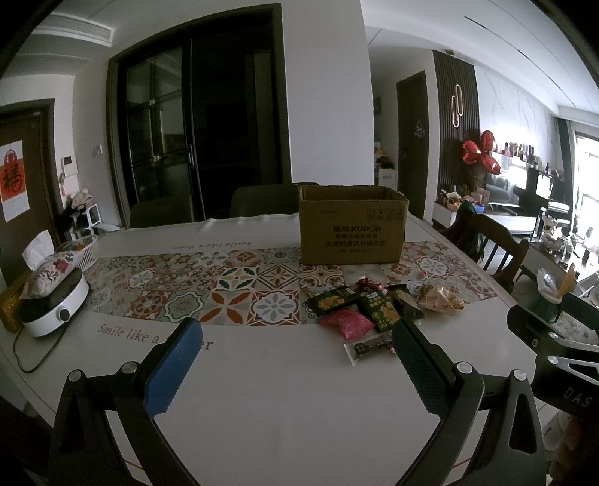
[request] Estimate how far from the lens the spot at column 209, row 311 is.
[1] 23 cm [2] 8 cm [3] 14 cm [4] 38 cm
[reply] 4
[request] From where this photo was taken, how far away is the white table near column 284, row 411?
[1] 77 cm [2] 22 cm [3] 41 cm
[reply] 2
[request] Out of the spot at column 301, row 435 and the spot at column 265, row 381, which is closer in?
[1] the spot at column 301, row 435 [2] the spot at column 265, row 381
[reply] 1
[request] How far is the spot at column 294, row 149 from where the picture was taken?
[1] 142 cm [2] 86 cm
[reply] 1
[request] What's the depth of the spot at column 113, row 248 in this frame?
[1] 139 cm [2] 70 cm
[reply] 2
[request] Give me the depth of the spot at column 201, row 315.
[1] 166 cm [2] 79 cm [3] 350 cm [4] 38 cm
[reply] 4
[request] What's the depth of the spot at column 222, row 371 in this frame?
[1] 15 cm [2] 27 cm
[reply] 2
